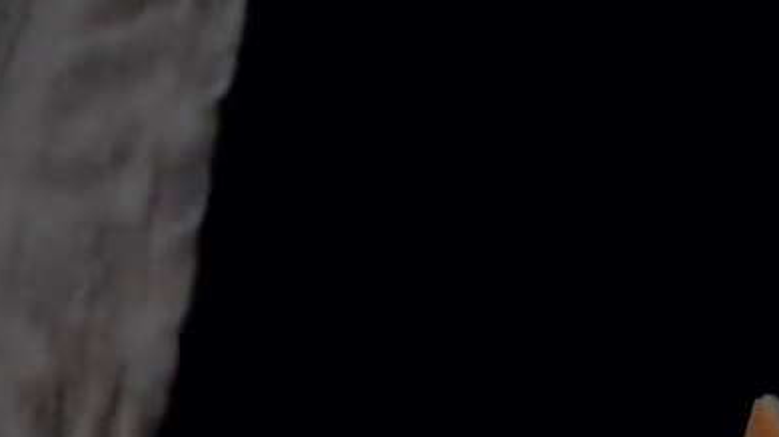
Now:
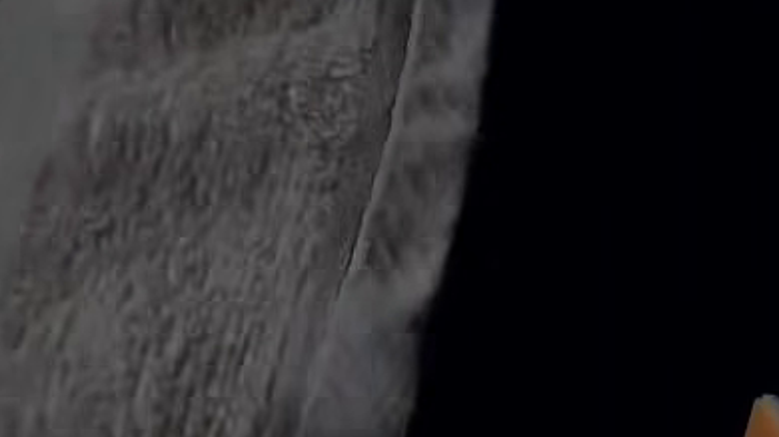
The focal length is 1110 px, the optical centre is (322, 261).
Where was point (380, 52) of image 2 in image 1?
[198, 14]
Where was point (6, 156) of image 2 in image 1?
[38, 74]
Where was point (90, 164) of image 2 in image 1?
[76, 71]
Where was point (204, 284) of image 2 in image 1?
[127, 105]
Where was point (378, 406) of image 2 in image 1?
[202, 138]
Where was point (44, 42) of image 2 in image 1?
[51, 29]
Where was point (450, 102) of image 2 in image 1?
[229, 28]
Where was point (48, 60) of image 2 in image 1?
[53, 36]
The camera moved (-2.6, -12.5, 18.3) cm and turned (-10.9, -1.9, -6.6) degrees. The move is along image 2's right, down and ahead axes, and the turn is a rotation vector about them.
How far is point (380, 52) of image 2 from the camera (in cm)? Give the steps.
In image 1: (198, 14)
Lens distortion: too large to triangulate
Depth by eye ~ 16.4 cm
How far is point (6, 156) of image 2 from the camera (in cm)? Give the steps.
In image 1: (38, 74)
Lens distortion: too large to triangulate
Depth by eye ~ 16.1 cm
